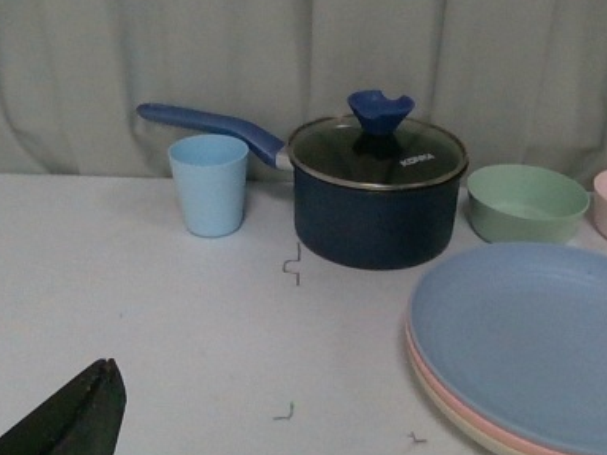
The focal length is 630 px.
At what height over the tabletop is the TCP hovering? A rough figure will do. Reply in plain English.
I'd estimate 255 mm.
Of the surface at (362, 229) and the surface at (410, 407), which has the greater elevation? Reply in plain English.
It's the surface at (362, 229).
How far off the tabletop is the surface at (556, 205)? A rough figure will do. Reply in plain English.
Its height is 22 mm.
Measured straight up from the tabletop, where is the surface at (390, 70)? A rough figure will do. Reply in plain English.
It's 140 mm up.
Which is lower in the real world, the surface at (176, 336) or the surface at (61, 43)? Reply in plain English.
It's the surface at (176, 336).
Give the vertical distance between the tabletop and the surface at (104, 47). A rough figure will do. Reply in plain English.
Its height is 162 mm.
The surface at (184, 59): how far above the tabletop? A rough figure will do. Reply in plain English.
Its height is 152 mm.
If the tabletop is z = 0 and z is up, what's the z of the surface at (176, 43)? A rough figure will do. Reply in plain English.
It's 167 mm up.
